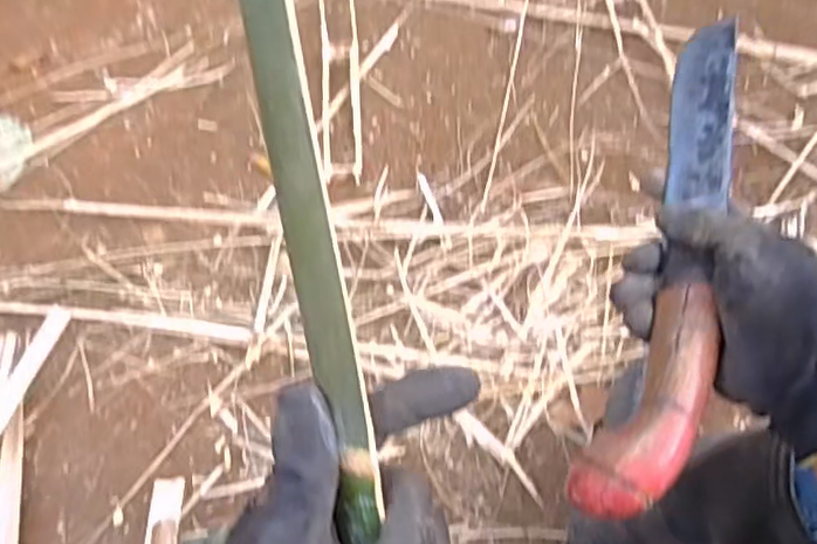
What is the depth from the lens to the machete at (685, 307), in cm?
41.1
